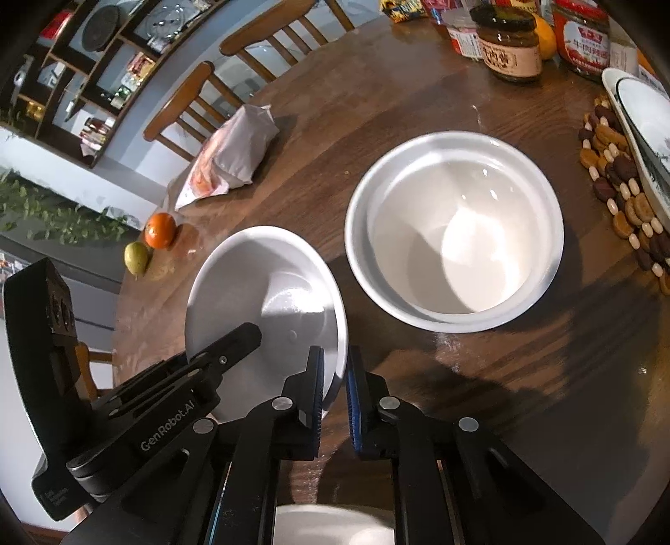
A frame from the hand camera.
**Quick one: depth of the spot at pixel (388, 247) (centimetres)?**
I'd estimate 11 cm.

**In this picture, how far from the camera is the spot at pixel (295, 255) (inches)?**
Somewhere near 6 in.

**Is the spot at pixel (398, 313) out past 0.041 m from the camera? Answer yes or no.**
yes

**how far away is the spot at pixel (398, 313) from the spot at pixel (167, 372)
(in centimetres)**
About 16 cm.

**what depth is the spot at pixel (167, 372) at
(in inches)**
Estimated at 6 in.

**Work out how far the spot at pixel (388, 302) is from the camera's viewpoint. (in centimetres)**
Around 9 cm.

